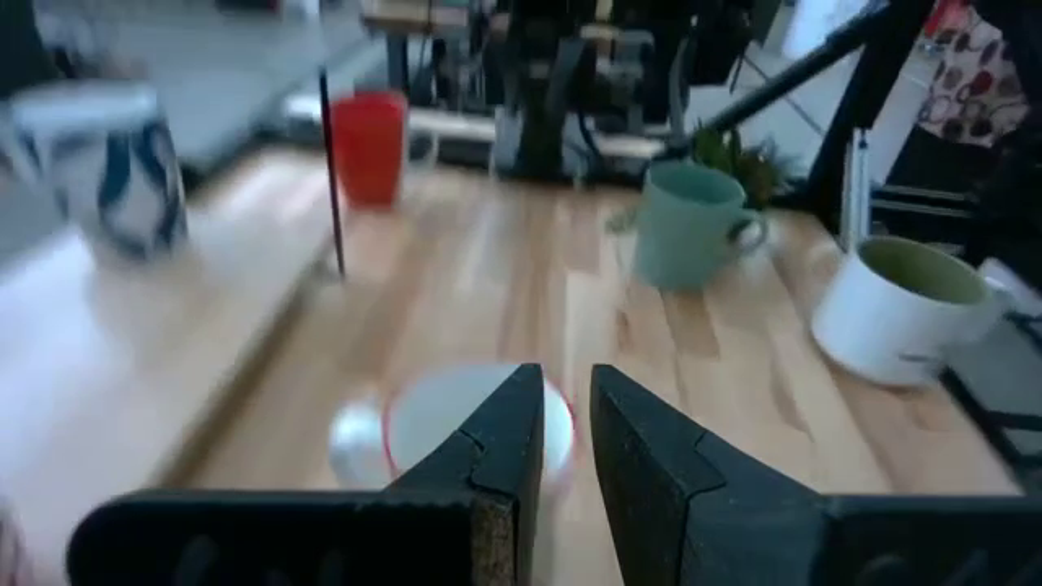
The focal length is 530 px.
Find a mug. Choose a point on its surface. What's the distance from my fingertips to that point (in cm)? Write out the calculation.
Where the fingertips would meet: pixel (573, 390), depth ≈ 11.0 cm
Mug: pixel (909, 303), depth ≈ 37.7 cm
Ahead = object depth - fingertip depth = 37.7 - 11.0 = 26.7 cm
Right of the fingertips ≈ 26.7 cm
Down from the fingertips ≈ -1.5 cm
Straight-line distance = √(ahead² + right² + down²) = √(26.7² + 26.7² + (-1.5)²) = 37.8 cm
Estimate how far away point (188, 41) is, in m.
3.78
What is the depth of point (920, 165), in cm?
256.3
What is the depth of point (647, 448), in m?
0.07
